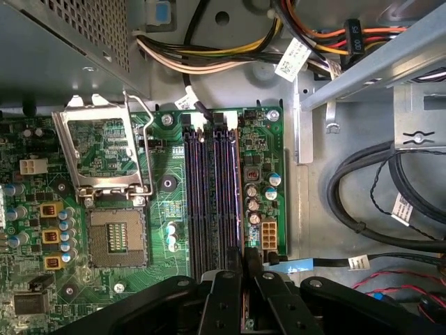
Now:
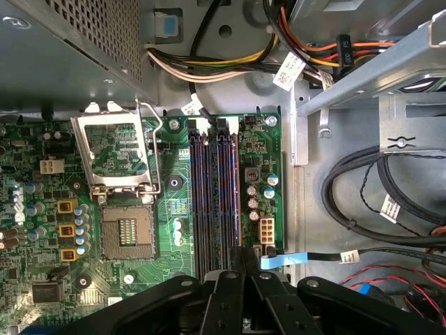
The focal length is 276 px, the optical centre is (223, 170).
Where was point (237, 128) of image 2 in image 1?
[236, 123]
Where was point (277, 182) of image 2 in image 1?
[279, 182]
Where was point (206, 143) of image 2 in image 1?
[202, 140]
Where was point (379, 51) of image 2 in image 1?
[391, 37]
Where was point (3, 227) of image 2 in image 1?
out of view
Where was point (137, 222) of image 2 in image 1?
[128, 227]
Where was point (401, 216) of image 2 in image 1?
[413, 218]
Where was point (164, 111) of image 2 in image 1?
[157, 105]
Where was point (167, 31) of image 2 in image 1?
[159, 18]
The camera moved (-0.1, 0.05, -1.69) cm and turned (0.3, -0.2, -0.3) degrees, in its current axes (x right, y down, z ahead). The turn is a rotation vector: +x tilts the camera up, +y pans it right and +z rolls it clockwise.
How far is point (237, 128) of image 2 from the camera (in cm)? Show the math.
Match in image 1: (236, 123)
Lens distortion: small
With the camera's turn undone = (236, 123) rotated by (-0.3, 0.2, 0.3) degrees = (237, 125)
Shift in y = 125 - 128 = -3 px, too small to triangulate
Depth ≈ 18.7 cm
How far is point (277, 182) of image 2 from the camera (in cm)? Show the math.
Match in image 1: (279, 182)
Lens distortion: small
With the camera's turn undone = (279, 182) rotated by (-0.3, 0.2, 0.3) degrees = (280, 184)
Shift in x = 280 - 277 = 3 px, too small to triangulate
Depth ≈ 19.9 cm
